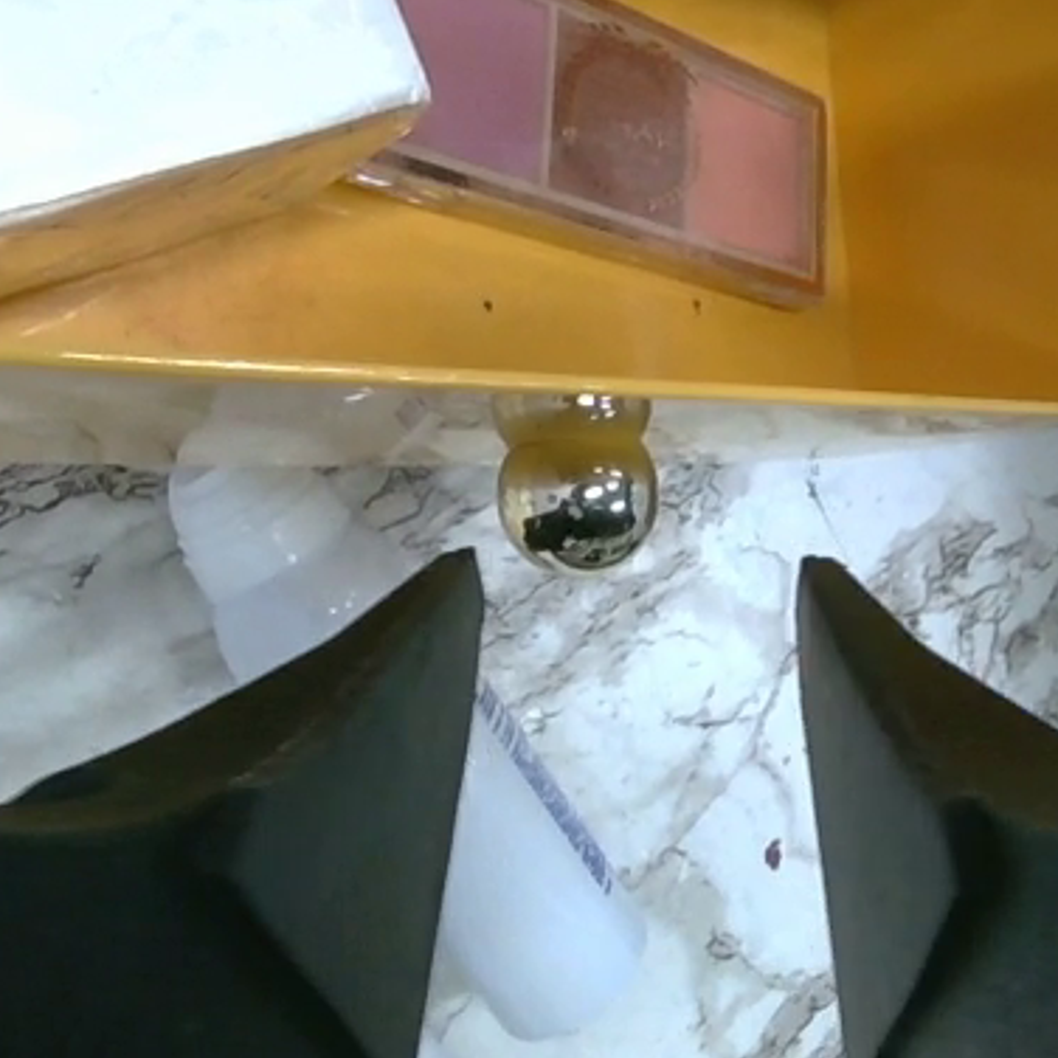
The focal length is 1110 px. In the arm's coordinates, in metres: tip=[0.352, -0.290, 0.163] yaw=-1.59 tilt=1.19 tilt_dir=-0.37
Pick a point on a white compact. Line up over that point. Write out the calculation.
White compact: pixel (94, 32)
Going straight down, the gripper lands at: (313, 601)
Error right in the image ≈ -0.073 m
Error up in the image ≈ 0.052 m
Image right, in the arm's axes = (cos(yaw), sin(yaw)) = (cos(-1.59), sin(-1.59)) = (-0.019, -1.000)
Image up, in the arm's axes = (-sin(yaw), cos(yaw)) = (1.000, -0.019)
Move = error right * image right + error up * image up = -0.073 * (-0.019, -1.000) + 0.052 * (1.000, -0.019) = (0.053, 0.072) m
Goal = tip + move = (0.352, -0.290) + (0.053, 0.072) = (0.405, -0.218) m
Length of the move = sqrt(0.053^2 + 0.072^2) = 0.089 m
Lined up before moving (within 0.02 m)? 0.089 >= 0.02, so no
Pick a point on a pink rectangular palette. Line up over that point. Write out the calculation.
Pink rectangular palette: pixel (581, 125)
Going straight down, the gripper lands at: (313, 601)
Error right in the image ≈ 0.013 m
Error up in the image ≈ 0.083 m
Image right, in the arm's axes = (cos(yaw), sin(yaw)) = (cos(-1.59), sin(-1.59)) = (-0.019, -1.000)
Image up, in the arm's axes = (-sin(yaw), cos(yaw)) = (1.000, -0.019)
Move = error right * image right + error up * image up = 0.013 * (-0.019, -1.000) + 0.083 * (1.000, -0.019) = (0.083, -0.015) m
Goal = tip + move = (0.352, -0.290) + (0.083, -0.015) = (0.435, -0.305) m
Length of the move = sqrt(0.083^2 + (-0.015)^2) = 0.084 m
Lined up before moving (within 0.02 m)? 0.084 >= 0.02, so no
